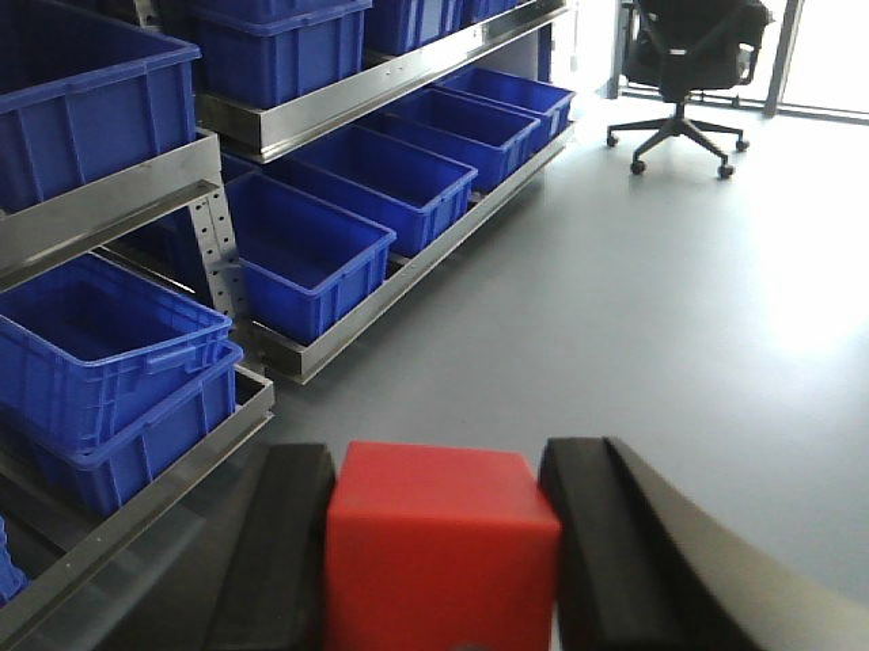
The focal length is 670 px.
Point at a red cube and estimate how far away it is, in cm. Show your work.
Location: (441, 535)
Edge pixels: (326, 546), (558, 546)
Span in the image = 558 - 326 = 232 px
Actual span ≈ 3.2 cm
Depth = focal length · actual span / span in the image = 670 · 3.2 / 232 = 9.2 cm
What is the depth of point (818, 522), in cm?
134.1
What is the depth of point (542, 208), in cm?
266.0
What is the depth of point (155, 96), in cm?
101.1
